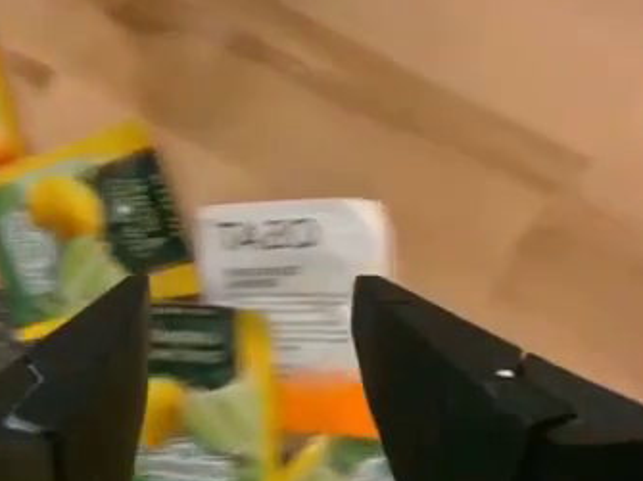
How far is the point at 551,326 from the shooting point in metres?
0.219

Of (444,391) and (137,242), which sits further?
(137,242)

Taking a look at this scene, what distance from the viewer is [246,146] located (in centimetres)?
21.7

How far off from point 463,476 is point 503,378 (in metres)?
0.013

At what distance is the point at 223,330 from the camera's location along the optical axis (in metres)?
0.221

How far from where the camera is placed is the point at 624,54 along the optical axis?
0.689ft

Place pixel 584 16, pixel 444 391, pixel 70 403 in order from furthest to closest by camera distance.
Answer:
pixel 584 16 > pixel 444 391 > pixel 70 403

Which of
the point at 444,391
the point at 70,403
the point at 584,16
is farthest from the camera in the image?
the point at 584,16

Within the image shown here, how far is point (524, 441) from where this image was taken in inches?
2.64

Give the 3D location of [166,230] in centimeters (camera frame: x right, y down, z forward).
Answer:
(-5.6, -0.3, 21.9)

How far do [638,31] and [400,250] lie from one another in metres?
0.099

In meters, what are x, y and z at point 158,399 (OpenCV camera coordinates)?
(-0.059, 0.058, 0.223)

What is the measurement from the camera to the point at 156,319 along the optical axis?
22.1 cm

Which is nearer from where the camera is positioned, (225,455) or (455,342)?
(455,342)

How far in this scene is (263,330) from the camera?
0.725ft

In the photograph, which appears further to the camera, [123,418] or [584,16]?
[584,16]

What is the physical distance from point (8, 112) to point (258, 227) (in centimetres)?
10.4

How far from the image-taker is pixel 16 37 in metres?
0.215

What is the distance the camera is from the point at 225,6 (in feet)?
0.696

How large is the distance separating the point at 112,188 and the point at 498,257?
0.439 feet

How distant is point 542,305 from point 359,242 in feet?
0.200

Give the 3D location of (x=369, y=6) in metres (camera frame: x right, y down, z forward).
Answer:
(0.016, -0.078, 0.211)

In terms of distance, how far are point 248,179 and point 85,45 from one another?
0.258 feet
